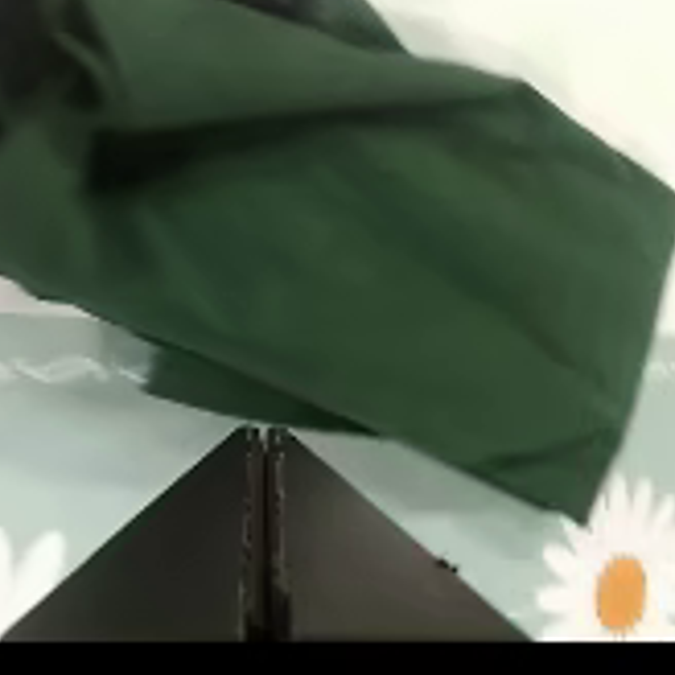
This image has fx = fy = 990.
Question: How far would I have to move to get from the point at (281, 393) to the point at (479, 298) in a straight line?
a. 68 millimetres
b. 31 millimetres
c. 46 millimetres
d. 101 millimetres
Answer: d

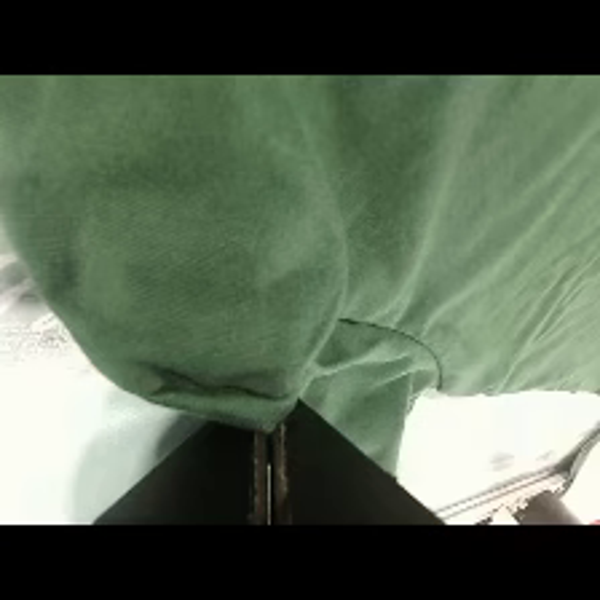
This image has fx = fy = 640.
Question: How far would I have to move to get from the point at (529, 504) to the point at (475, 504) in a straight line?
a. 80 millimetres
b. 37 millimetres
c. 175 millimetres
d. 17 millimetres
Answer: c

